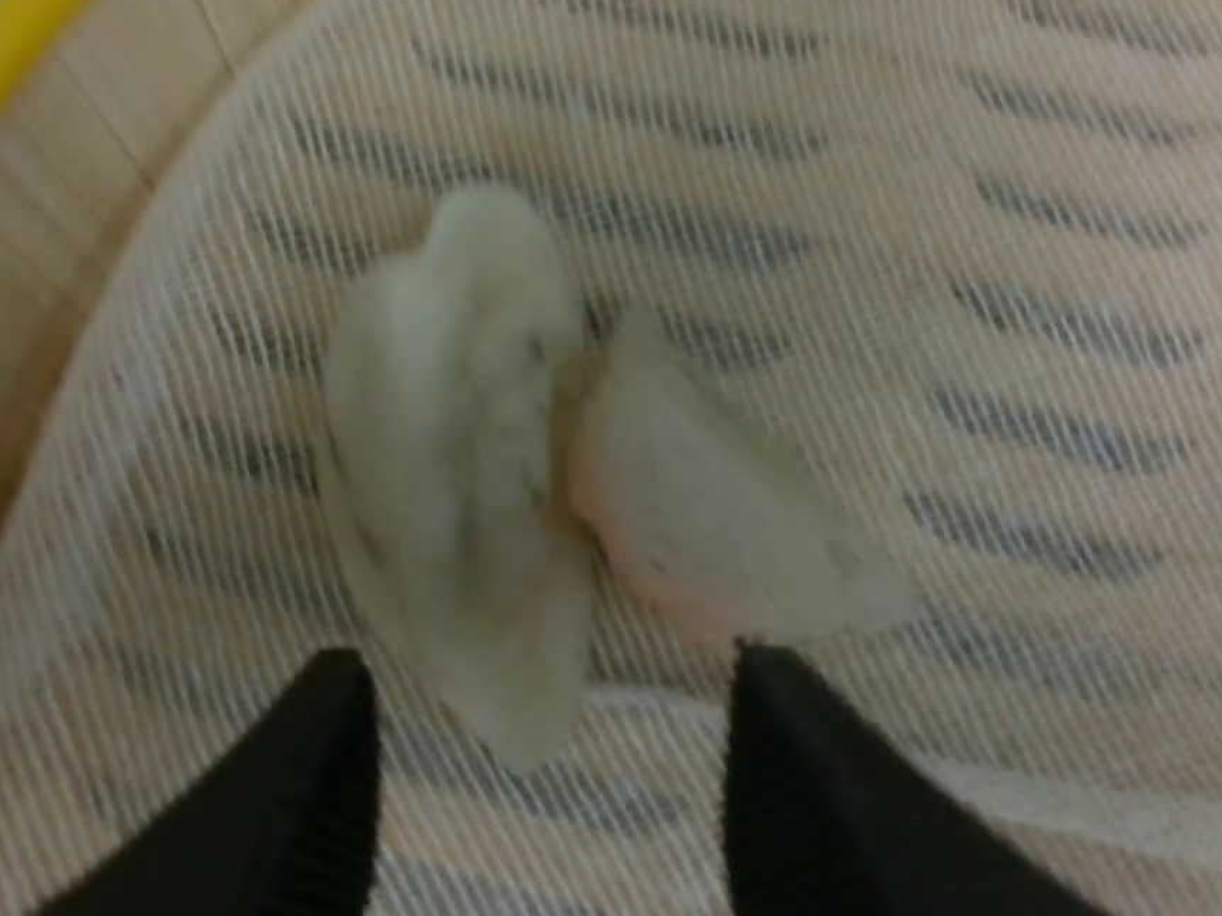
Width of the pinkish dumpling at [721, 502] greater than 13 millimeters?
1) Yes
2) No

1

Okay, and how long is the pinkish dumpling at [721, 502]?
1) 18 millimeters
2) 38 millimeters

2

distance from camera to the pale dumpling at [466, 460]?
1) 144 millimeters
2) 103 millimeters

1

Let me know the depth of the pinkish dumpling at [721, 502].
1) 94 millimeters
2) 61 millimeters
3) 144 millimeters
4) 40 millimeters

3

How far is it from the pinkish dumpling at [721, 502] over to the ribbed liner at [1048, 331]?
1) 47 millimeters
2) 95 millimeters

1

